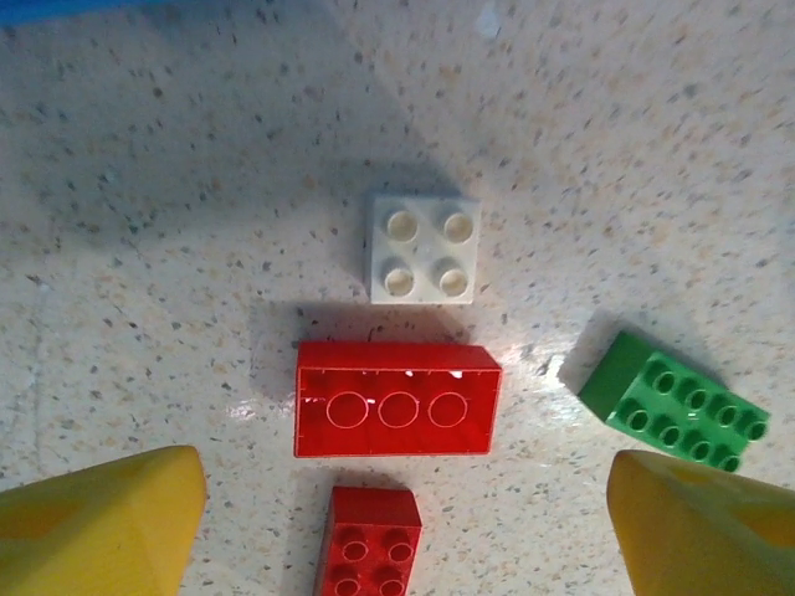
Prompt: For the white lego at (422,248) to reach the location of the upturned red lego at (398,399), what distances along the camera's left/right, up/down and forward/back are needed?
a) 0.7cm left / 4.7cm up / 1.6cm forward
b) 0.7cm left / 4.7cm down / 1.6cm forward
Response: b

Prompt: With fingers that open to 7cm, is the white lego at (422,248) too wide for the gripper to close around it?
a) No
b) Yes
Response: a

